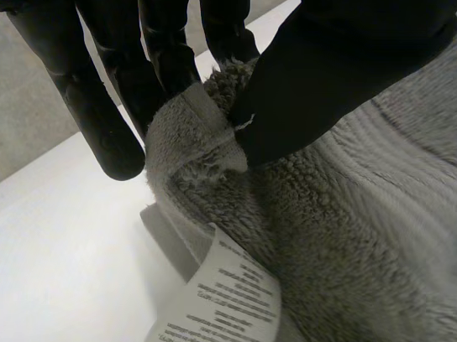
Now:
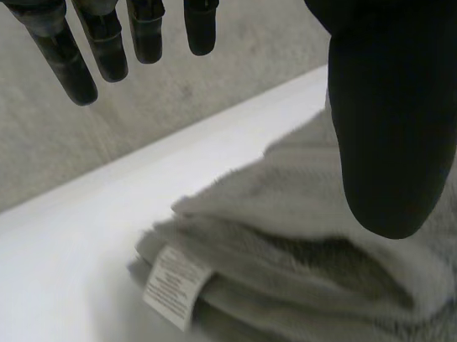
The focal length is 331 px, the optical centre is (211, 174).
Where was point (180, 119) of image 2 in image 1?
out of view
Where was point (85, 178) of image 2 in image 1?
[197, 61]
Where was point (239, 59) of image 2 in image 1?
out of view
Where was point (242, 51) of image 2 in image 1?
out of view
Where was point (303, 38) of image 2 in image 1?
out of view
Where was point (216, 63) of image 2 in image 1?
out of view
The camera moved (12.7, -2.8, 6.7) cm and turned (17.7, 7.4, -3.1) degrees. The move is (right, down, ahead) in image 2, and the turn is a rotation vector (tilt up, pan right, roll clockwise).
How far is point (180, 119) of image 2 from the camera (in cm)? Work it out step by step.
Same point in image 1: out of view, so can't triangulate
Estimated depth ≈ 71.7 cm
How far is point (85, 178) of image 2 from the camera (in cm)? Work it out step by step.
Same point in image 1: (197, 61)
Lens distortion: small
Without the rotation = (197, 61) rotated by (-17.7, -7.4, 3.1) degrees = (159, 165)
Disparity in x = 159 − 85 = 74 px
Pixels from centre = 159 − 211 = -52 px
Depth = (focal length × move right − pixels from centre × move ahead) / disparity = (331 × 12.7 − (-52) × 6.7) / 74 = (4203.7 − (-348.4)) / 74 = 4552.1 / 74 = 61.5 cm
